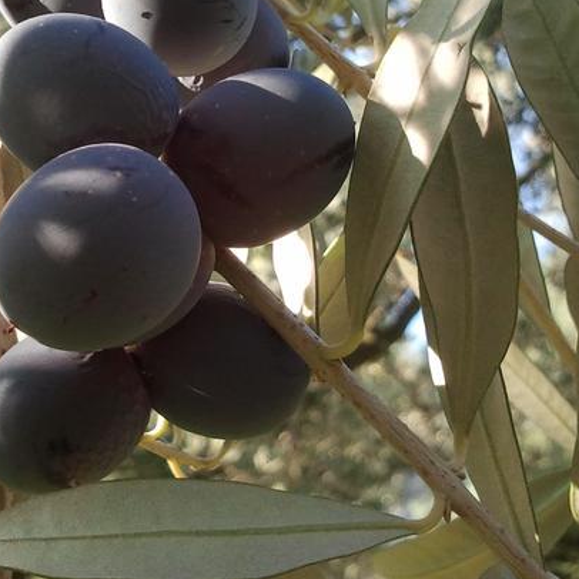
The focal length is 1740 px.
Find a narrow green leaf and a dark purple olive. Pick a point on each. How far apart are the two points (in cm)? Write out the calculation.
Narrow green leaf: at (174, 532), depth ≈ 19.1 cm
Dark purple olive: at (94, 250), depth ≈ 18.6 cm
Gap across the image ≈ 3.3 cm
Depth gap = 19.1 - 18.6 = 0.5 cm
Distance = sqrt(gap across the image^2 + depth gap^2) = sqrt(3.3^2 + 0.5^2) = 3.3 cm
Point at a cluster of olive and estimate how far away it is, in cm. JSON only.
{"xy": [113, 178], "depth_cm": 18.9}
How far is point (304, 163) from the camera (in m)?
0.20
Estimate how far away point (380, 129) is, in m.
0.21
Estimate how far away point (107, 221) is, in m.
0.19
